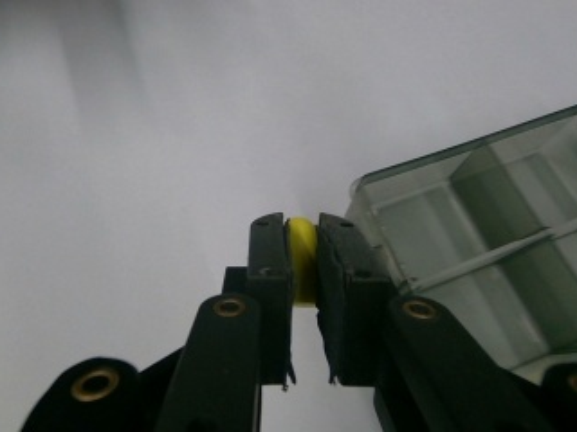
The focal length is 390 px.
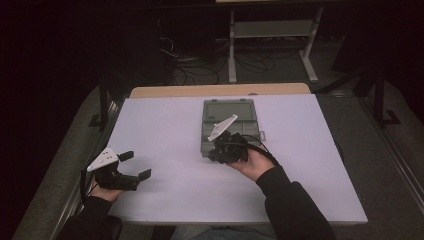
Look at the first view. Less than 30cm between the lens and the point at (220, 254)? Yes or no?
yes
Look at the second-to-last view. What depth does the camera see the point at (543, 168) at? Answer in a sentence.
Seen from the camera, the point at (543, 168) lies at a depth of 22.7cm.
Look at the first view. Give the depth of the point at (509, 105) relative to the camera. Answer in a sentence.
Measured from the camera, the point at (509, 105) is 24.6cm away.
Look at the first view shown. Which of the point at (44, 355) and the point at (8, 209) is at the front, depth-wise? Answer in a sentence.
Of the point at (44, 355) and the point at (8, 209), the shallower in depth is the point at (44, 355).
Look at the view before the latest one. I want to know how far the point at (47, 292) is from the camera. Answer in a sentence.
The point at (47, 292) lies at roughly 18.3cm from the camera.
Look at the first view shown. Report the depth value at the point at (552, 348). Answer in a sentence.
The point at (552, 348) lies at roughly 18.6cm from the camera.
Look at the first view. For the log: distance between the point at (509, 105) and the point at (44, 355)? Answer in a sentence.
The straight-line distance between the point at (509, 105) and the point at (44, 355) is 28.9cm.
